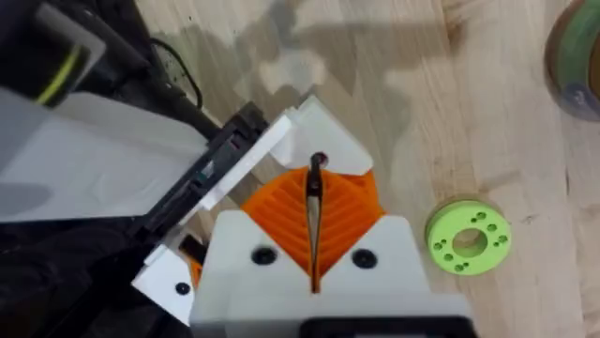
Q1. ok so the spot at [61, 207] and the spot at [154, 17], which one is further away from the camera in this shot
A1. the spot at [154, 17]

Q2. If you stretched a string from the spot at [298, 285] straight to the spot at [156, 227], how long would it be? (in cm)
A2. about 12.6 centimetres

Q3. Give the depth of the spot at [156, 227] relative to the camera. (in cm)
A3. about 20.7 centimetres

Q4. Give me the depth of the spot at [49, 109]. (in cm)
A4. about 9.8 centimetres

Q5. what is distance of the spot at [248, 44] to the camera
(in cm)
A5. about 35.0 centimetres

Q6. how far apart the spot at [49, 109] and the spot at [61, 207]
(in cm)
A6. about 6.0 centimetres

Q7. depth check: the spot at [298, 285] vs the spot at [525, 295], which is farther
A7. the spot at [525, 295]

